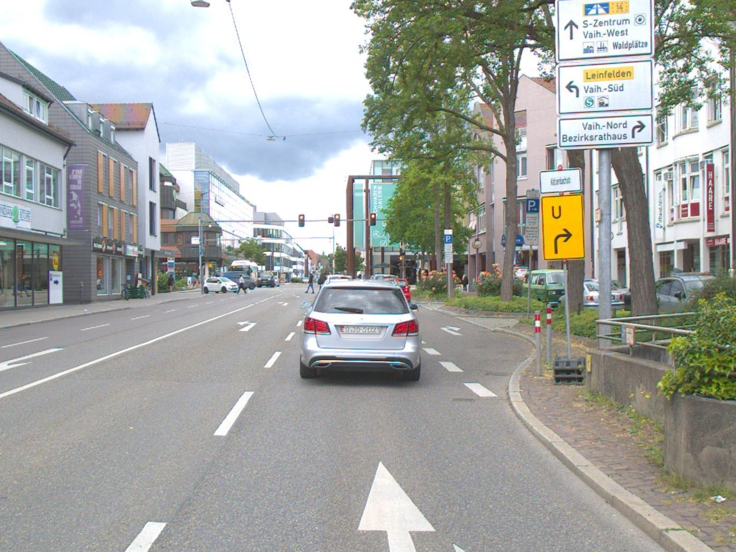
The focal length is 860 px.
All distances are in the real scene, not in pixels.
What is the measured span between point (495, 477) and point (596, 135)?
809 centimetres

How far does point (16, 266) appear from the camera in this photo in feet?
121

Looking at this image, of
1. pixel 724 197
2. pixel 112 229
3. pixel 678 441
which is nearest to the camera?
pixel 678 441

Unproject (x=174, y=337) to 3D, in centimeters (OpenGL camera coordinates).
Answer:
(-476, -143, -2099)

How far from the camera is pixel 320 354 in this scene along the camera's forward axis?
11.9 m

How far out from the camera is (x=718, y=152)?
133ft

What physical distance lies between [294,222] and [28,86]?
1449 inches

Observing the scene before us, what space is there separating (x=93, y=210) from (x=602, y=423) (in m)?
43.1

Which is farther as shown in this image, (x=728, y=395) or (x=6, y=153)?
(x=6, y=153)

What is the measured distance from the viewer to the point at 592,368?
35.3 ft

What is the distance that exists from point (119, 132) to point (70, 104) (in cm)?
1116

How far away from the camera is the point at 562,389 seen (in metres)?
11.9

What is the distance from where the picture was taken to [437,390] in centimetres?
1203

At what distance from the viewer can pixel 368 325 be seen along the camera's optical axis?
39.1 ft

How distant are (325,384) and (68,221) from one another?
1525 inches

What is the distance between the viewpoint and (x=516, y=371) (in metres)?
14.6

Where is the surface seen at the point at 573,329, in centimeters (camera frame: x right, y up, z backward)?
(480, -119, -2015)

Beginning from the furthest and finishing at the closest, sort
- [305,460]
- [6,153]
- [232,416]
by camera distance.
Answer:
[6,153]
[232,416]
[305,460]

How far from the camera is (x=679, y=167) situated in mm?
43554

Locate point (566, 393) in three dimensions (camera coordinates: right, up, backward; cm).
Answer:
(270, -153, -1173)

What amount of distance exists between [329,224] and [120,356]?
58103 mm

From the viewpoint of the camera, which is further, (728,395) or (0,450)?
(0,450)

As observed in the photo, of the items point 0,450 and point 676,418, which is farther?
point 0,450
